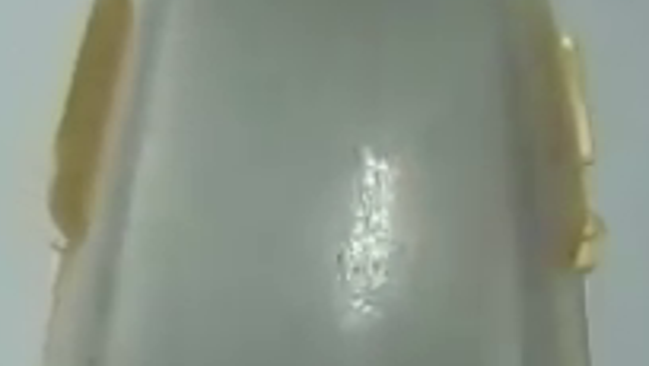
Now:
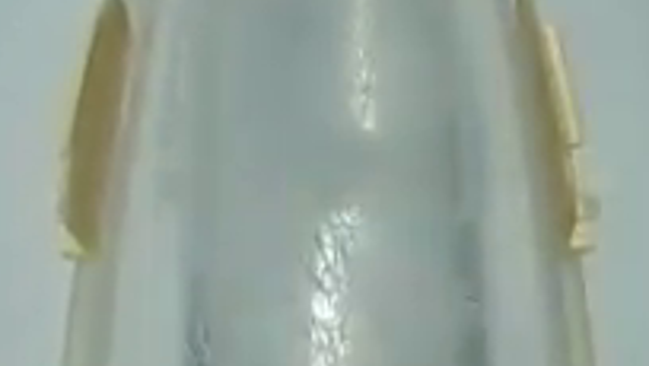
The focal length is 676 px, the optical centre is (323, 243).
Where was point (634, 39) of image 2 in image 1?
out of view
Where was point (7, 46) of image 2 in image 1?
out of view
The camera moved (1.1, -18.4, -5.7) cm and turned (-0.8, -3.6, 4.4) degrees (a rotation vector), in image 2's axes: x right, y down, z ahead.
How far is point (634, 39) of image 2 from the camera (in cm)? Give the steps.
Match in image 1: out of view, so can't triangulate
Depth: about 29.5 cm
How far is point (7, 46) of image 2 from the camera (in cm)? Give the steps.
Match in image 1: out of view, so can't triangulate
Depth: about 32.6 cm
